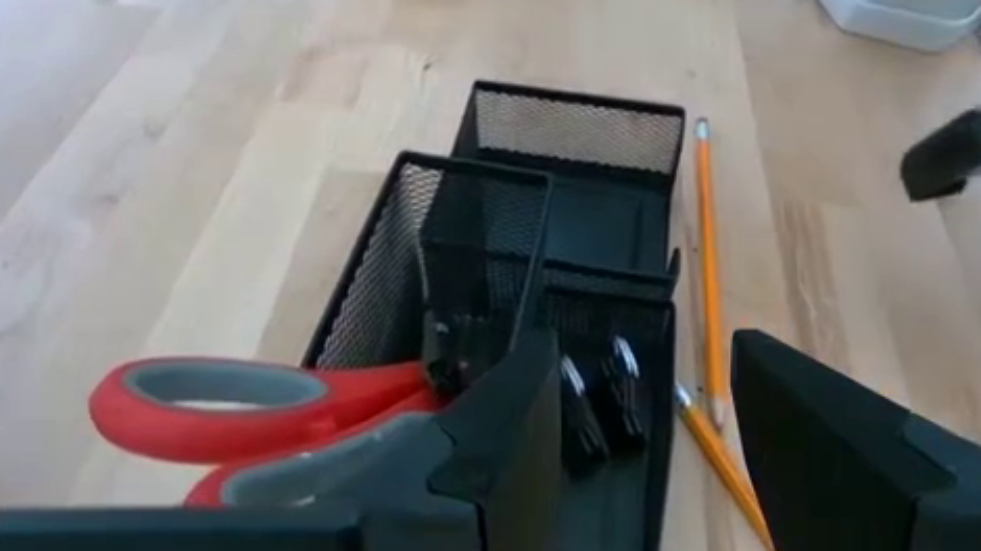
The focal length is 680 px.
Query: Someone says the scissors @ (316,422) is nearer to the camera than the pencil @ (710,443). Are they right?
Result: yes
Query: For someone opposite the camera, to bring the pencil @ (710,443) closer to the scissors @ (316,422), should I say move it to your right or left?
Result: right
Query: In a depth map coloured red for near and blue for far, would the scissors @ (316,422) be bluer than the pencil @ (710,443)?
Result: no
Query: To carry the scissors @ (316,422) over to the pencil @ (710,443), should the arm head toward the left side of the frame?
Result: no
